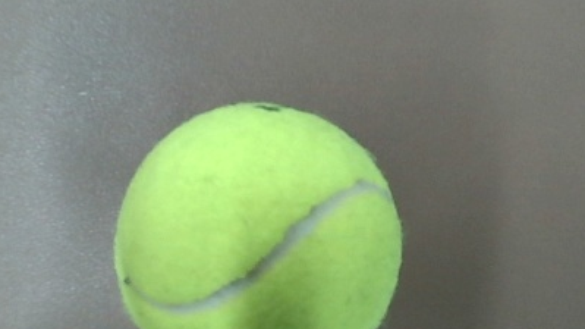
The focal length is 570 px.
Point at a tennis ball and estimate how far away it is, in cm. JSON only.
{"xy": [260, 232], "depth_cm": 10.6}
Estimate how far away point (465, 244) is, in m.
0.16
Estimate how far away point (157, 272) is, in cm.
10.9
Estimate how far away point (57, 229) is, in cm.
15.1
